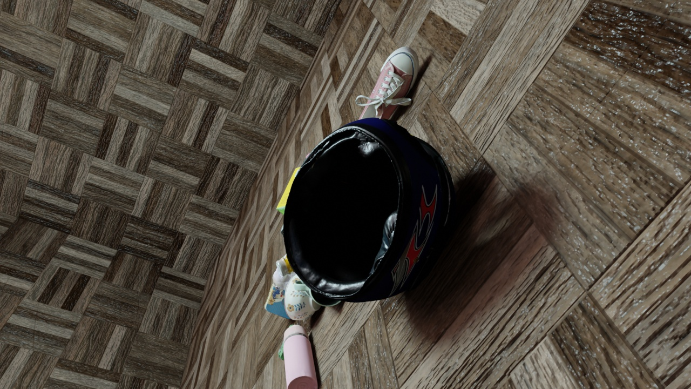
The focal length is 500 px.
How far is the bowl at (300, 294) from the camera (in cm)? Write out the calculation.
Endpoints: (289, 279), (312, 315)
True span ≈ 10.3 cm
Apparent span = √((312 - 289)² + (315 - 279)²) = 43 px
Distance from the camera = focal length · true span / apparent span = 500 · 10.3 / 43 = 119.8 cm
